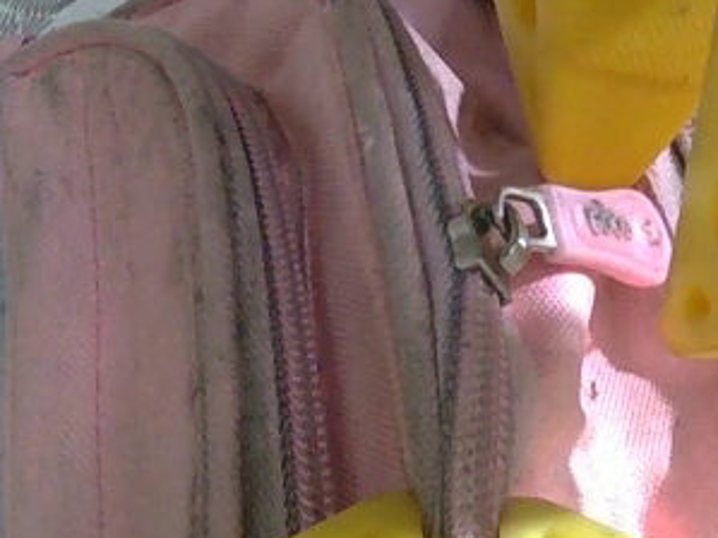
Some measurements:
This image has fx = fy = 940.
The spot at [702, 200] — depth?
Somewhere near 3.5 inches.
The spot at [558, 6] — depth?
Somewhere near 4.6 inches.
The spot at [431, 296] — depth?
Somewhere near 4.1 inches.
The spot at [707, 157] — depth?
Somewhere near 3.4 inches.
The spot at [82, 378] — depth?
Somewhere near 5.5 inches.
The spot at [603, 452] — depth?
Somewhere near 4.6 inches.
